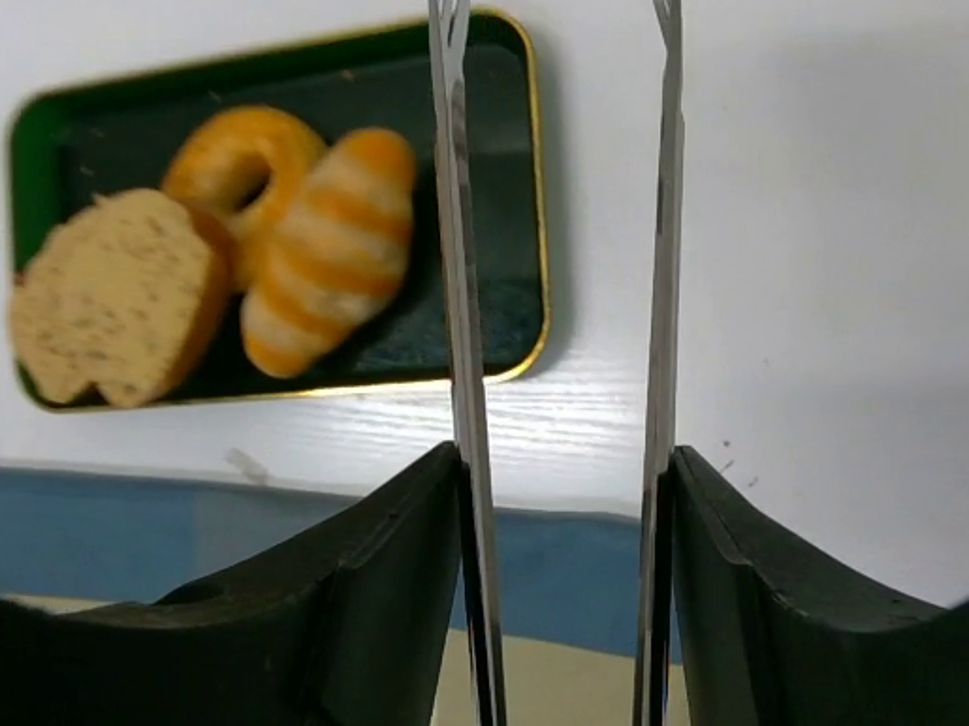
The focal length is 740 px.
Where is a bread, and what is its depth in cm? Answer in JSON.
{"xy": [337, 256], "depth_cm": 33.8}
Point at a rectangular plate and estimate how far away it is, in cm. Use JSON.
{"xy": [108, 136], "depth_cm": 42.5}
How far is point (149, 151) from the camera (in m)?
0.418
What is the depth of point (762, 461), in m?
0.345
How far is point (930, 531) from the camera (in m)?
0.328
